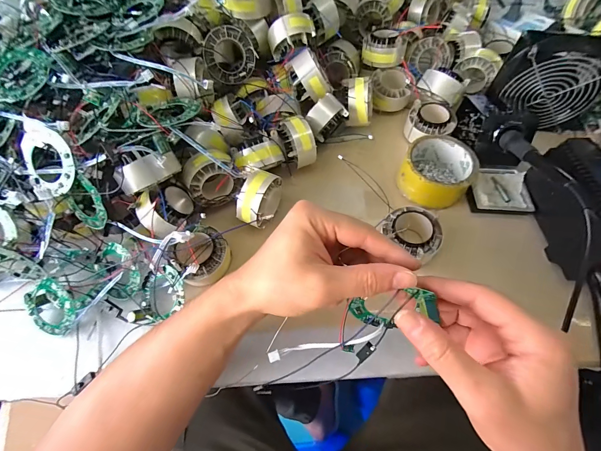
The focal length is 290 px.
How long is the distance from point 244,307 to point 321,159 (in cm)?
27.0

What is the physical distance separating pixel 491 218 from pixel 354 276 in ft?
0.88

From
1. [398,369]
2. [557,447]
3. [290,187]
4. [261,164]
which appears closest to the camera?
[557,447]

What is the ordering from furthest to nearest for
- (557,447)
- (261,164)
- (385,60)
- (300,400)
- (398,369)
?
(300,400) > (385,60) > (261,164) > (398,369) > (557,447)

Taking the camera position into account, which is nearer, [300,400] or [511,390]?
[511,390]

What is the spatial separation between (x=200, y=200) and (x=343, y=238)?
0.22m

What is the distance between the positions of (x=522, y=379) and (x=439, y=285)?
0.07m

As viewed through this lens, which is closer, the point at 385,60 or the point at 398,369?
the point at 398,369

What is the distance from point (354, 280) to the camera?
0.654ft

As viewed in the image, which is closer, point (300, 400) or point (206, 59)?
point (206, 59)

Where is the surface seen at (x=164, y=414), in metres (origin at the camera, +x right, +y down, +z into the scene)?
(-0.109, 0.152, 0.235)

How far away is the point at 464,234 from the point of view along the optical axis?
363 millimetres

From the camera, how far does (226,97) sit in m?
0.37

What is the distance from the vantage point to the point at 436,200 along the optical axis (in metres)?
0.37

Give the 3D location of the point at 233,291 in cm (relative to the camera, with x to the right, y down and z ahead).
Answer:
(-5.1, 5.0, 22.1)

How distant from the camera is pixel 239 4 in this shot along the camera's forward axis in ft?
1.24

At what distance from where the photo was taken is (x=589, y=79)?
0.37m

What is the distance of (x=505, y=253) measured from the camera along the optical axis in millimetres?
356

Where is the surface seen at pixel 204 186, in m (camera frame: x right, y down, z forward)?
(-0.114, -0.047, 0.346)

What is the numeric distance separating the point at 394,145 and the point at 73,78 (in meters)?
0.41

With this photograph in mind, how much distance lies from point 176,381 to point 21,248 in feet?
0.80

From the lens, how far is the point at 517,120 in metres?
0.36

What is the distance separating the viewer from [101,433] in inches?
8.92
